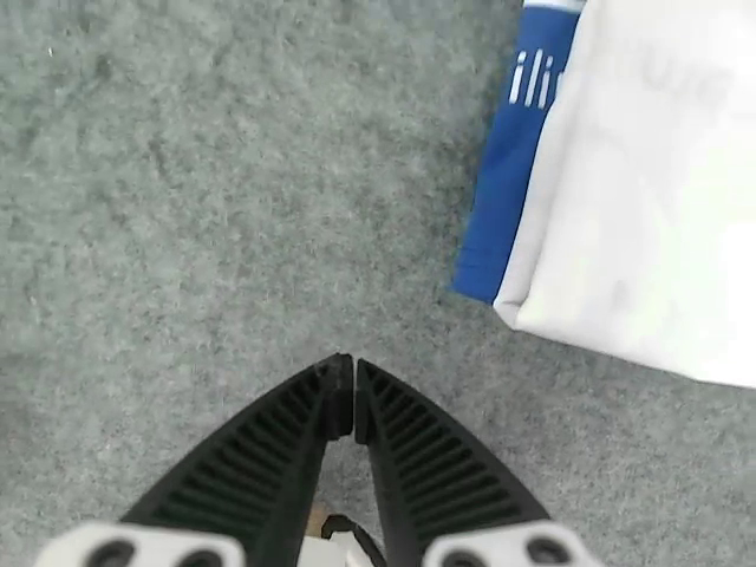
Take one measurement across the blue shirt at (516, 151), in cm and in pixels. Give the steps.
Physical size ~ 1.9 cm
Edges: (487, 143), (534, 156)
Size in pixels = sqrt((534 - 487)**2 + (156 - 143)**2) = 49 px
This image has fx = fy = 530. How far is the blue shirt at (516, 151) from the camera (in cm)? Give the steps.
Distance = focal length * physical size / size in pixels = 530 * 1.9 / 49 = 20.6 cm
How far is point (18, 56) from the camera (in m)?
0.212
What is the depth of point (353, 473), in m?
0.255
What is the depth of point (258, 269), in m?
0.234
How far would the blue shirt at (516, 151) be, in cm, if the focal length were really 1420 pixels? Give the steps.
Distance = focal length * physical size / size in pixels = 1420 * 1.9 / 49 = 55.1 cm
